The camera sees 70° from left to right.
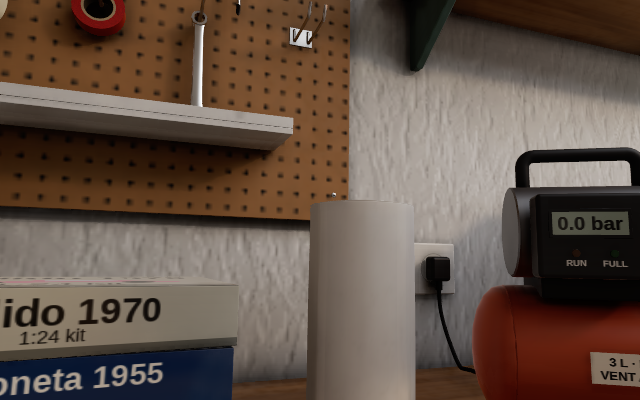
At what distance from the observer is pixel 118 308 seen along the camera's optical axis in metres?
0.345

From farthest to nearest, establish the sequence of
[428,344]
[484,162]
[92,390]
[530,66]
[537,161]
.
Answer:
[530,66]
[484,162]
[428,344]
[537,161]
[92,390]

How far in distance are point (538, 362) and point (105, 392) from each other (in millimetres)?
355

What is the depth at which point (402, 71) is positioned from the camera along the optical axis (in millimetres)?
789

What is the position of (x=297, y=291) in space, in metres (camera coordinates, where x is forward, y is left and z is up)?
(0.682, 0.034, -0.137)

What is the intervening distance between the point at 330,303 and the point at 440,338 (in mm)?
395

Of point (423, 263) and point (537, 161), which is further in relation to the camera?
point (423, 263)

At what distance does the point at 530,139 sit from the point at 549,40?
8.64 inches

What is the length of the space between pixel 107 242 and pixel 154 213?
0.229ft

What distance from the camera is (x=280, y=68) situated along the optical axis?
690 millimetres

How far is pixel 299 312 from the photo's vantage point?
67.9cm

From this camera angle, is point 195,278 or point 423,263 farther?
point 423,263

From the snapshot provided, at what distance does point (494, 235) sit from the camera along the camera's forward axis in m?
0.816

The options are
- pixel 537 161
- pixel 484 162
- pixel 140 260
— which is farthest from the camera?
pixel 484 162

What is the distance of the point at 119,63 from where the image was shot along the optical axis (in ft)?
2.008

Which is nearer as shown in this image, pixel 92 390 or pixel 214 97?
pixel 92 390

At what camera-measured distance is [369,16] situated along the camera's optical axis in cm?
78.0

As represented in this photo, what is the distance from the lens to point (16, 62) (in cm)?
57.0

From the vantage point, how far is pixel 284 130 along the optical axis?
0.577 metres

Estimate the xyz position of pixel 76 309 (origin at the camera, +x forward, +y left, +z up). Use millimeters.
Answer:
(333, 178, -80)

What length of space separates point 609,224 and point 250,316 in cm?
46.1

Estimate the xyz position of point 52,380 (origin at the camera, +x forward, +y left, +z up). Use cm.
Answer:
(32.2, 18.9, -12.8)

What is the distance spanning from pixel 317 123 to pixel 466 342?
445 millimetres
